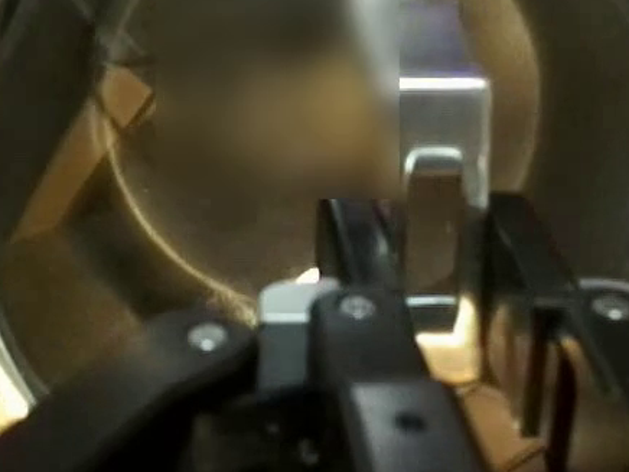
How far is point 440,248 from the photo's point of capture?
16.3cm

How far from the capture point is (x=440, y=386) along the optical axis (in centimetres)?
10.8

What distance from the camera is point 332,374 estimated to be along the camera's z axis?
11.4cm

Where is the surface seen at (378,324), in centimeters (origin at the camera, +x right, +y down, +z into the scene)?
(0.7, 1.0, 12.8)

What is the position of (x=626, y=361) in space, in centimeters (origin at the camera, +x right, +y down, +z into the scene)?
(3.4, 1.4, 12.1)

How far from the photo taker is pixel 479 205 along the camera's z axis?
164 millimetres

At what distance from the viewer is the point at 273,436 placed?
0.122 meters

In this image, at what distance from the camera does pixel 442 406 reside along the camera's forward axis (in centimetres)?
10.4

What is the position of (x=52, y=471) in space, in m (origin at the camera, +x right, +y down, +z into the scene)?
(-0.024, 0.022, 0.098)

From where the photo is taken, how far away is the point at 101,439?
0.338 ft

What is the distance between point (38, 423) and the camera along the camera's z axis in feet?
0.346

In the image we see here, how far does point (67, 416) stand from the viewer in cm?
10.7

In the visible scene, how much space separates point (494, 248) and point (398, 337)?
0.041m
